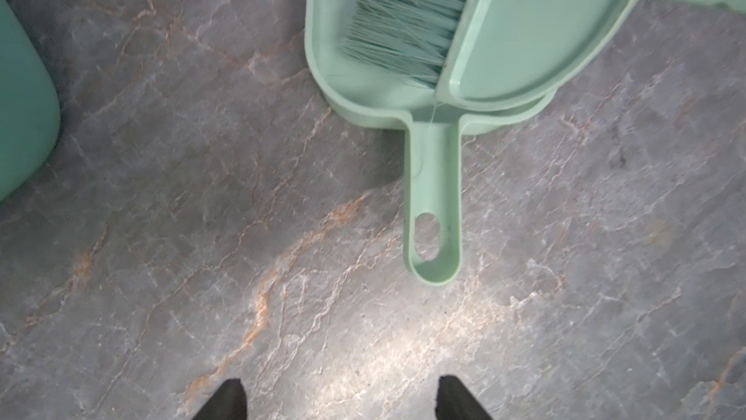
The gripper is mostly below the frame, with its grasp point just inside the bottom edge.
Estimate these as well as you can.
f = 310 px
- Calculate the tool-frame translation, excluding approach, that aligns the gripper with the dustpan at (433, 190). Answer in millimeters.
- Right by 54mm, up by 29mm
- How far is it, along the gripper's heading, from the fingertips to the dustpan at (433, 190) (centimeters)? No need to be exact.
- Around 9cm
